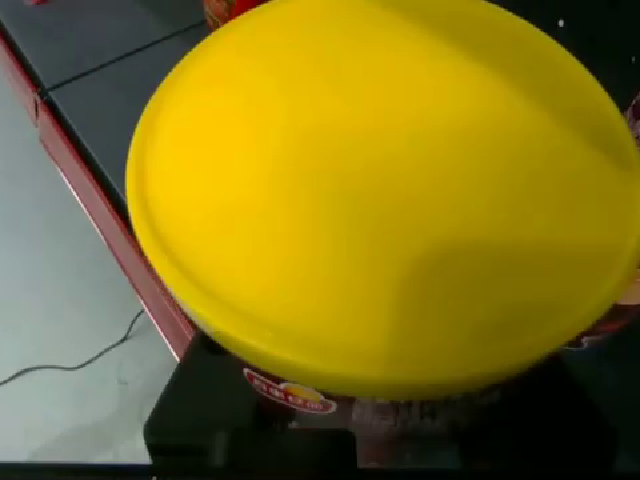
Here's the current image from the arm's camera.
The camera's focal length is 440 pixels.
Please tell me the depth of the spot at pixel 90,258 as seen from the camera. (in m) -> 1.312 m.
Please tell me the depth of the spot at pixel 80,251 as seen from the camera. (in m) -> 1.323 m.
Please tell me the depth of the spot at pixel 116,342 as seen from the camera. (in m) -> 1.193 m.
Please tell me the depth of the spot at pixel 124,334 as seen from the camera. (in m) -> 1.205 m.
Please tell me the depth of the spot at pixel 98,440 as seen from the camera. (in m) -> 1.069 m.
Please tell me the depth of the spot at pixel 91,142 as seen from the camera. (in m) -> 0.360 m.
